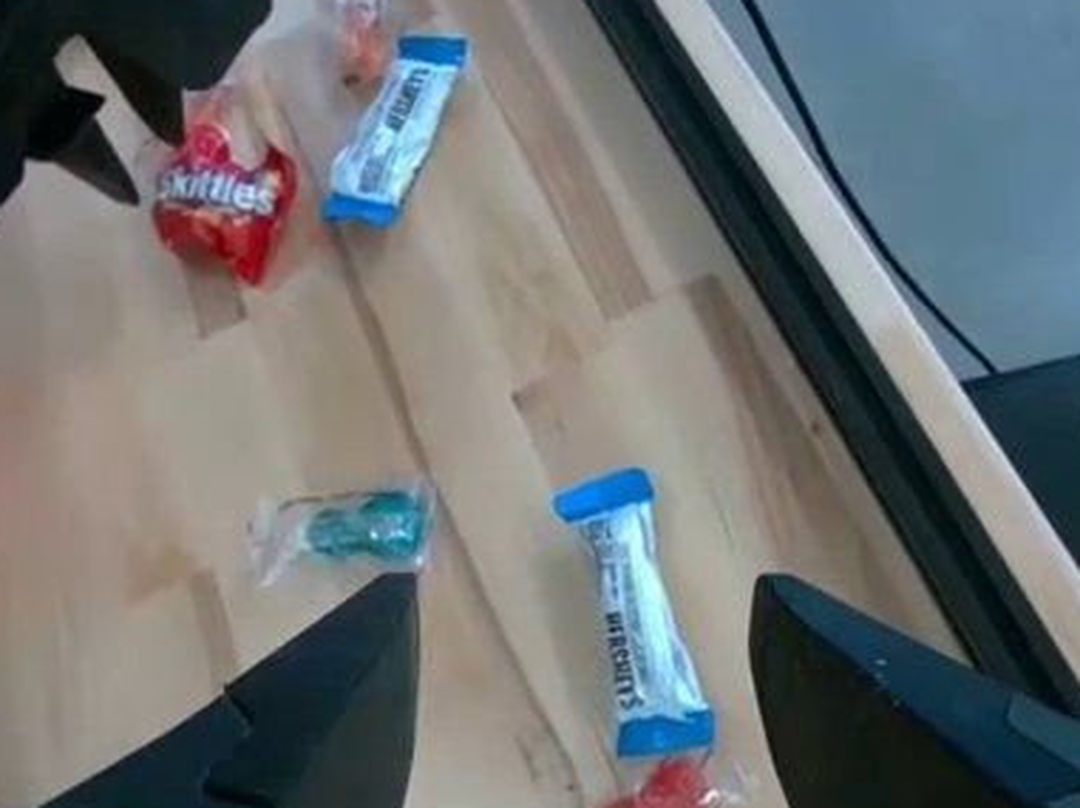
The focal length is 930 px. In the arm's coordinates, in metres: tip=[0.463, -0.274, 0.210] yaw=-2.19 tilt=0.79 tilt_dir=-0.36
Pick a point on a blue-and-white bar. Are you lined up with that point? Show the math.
Blue-and-white bar: pixel (633, 616)
Spot straight below the gripper: (716, 772)
Offset right in the image ≈ -0.021 m
Offset up in the image ≈ 0.045 m
Image right, in the arm's axes = (cos(yaw), sin(yaw)) = (cos(-2.19), sin(-2.19)) = (-0.580, -0.814)
Image up, in the arm's axes = (-sin(yaw), cos(yaw)) = (0.814, -0.580)
Move = offset right × image right + offset up × image up = -0.021 × (-0.580, -0.814) + 0.045 × (0.814, -0.580) = (0.049, -0.009) m
New position = tip + move = (0.463, -0.274) + (0.049, -0.009) = (0.512, -0.283) m
Distance to move = √(0.049² + (-0.009)²) = 0.050 m
Lined up (within 0.02 m)? 0.050 ≥ 0.02, so no
